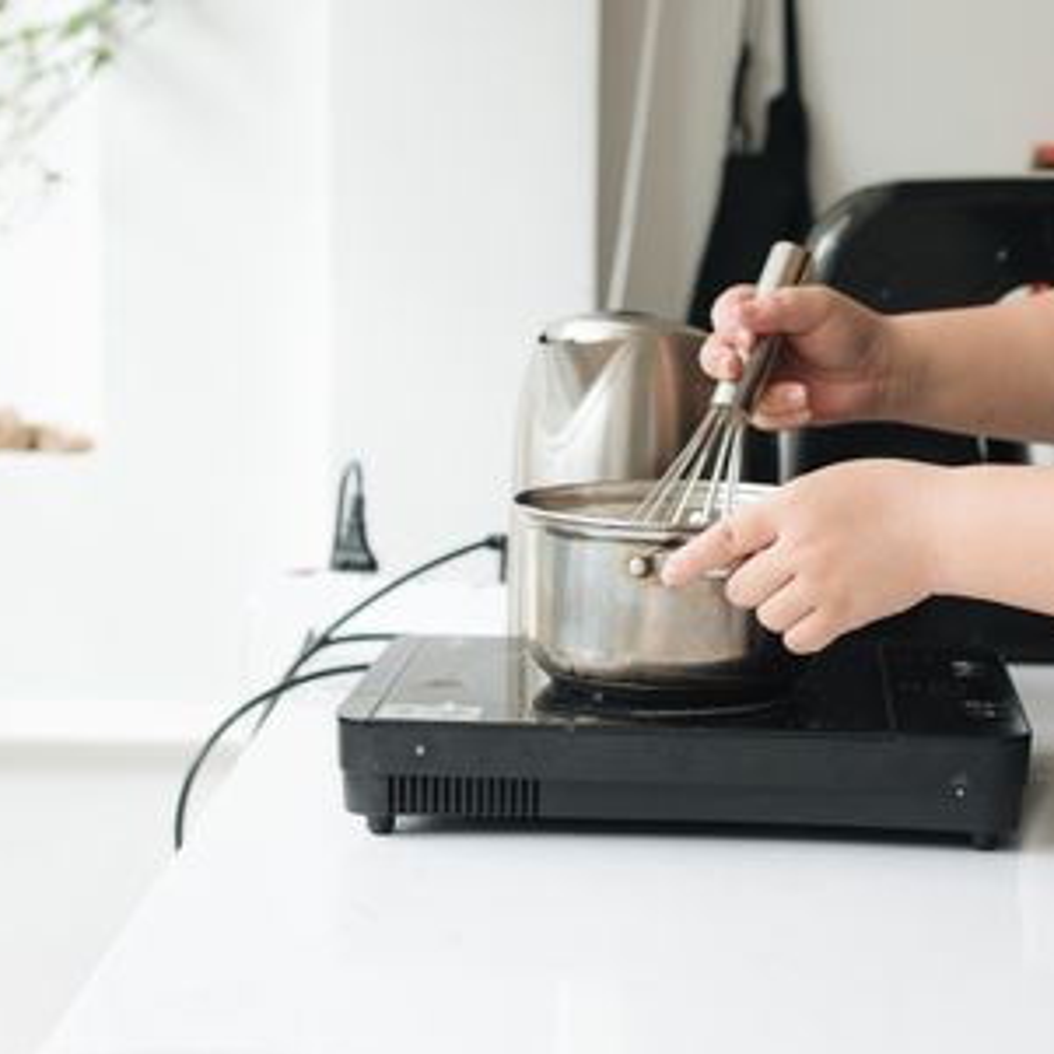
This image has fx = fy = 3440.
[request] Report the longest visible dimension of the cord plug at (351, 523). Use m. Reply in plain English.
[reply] The real-world length of the cord plug at (351, 523) comes to approximately 0.075 m.
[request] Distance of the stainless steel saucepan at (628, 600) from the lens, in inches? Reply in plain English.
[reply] The stainless steel saucepan at (628, 600) sits 70.2 in from the camera.
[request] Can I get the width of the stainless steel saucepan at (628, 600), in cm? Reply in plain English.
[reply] Side to side, the width of the stainless steel saucepan at (628, 600) is about 15.8 cm.
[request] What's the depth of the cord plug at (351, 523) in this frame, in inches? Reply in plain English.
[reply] Along the camera's viewing axis, the cord plug at (351, 523) is 96.1 in out.
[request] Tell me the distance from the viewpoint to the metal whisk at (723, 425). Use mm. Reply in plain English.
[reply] Looking through the camera, the metal whisk at (723, 425) is about 1947 mm away.
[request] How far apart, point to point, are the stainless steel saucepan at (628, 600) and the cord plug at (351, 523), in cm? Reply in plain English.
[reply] The stainless steel saucepan at (628, 600) and the cord plug at (351, 523) sit about 69.2 cm from each other.
